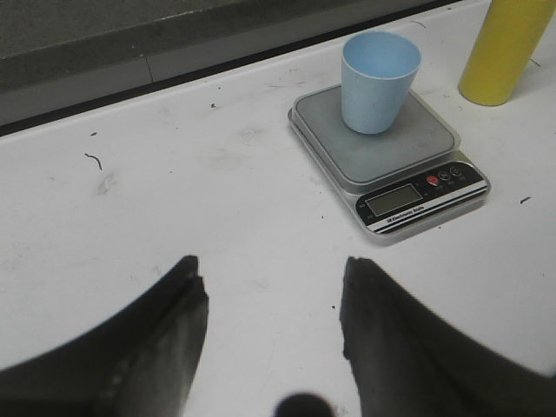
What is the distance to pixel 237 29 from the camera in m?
0.55

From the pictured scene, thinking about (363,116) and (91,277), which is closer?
(91,277)

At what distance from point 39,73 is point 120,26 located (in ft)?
0.34

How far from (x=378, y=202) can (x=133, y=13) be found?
353 mm

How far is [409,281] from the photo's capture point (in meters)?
0.39

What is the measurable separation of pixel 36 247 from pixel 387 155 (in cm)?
36.0

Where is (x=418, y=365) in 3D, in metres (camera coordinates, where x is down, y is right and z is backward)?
(0.031, 0.025, -0.077)

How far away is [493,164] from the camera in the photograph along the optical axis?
1.573 ft

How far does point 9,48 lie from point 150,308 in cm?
48.5

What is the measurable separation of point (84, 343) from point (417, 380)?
59mm

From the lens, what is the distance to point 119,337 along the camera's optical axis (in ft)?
0.25

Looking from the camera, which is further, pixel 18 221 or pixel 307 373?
pixel 18 221

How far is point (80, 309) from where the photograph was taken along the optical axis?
0.38 meters

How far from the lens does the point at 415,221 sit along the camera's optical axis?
40.7 centimetres

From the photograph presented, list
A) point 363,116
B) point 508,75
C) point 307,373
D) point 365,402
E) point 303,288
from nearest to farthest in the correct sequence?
point 365,402 → point 307,373 → point 303,288 → point 363,116 → point 508,75

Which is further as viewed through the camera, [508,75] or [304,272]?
[508,75]

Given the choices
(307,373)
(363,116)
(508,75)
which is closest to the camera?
(307,373)

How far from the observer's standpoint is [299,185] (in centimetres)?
46.2

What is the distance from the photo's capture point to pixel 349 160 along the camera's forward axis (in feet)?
1.43

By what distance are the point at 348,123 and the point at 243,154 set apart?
0.12m

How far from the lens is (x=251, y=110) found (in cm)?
53.8

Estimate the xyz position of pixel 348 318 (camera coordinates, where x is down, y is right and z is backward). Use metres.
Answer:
(0.035, 0.019, -0.115)

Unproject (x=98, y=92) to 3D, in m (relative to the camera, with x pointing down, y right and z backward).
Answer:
(-0.120, -0.224, -0.533)
